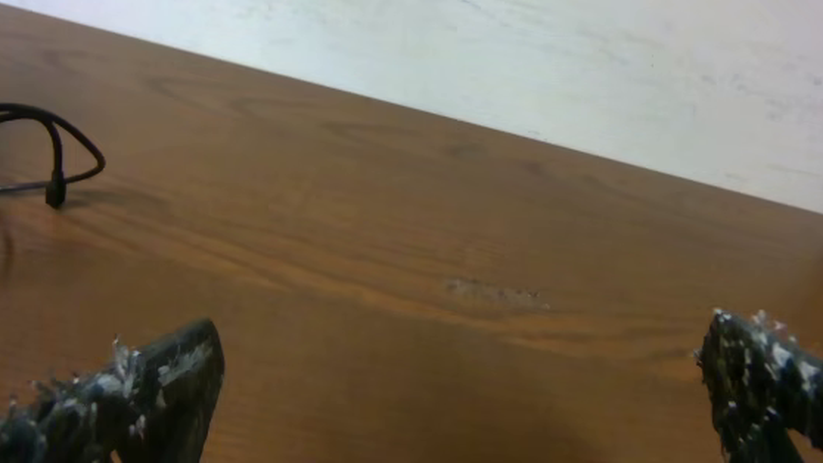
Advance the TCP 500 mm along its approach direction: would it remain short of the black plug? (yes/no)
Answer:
No
